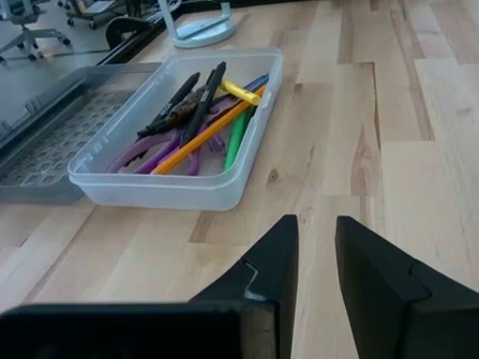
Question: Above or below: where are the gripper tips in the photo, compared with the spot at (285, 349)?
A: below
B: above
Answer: B

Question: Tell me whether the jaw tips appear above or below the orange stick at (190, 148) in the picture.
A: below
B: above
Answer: A

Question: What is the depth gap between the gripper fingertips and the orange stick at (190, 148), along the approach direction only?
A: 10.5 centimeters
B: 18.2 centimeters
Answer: B

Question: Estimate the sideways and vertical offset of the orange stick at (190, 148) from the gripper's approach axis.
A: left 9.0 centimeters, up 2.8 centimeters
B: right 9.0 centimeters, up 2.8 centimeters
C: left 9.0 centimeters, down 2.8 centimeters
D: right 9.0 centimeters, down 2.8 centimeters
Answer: C

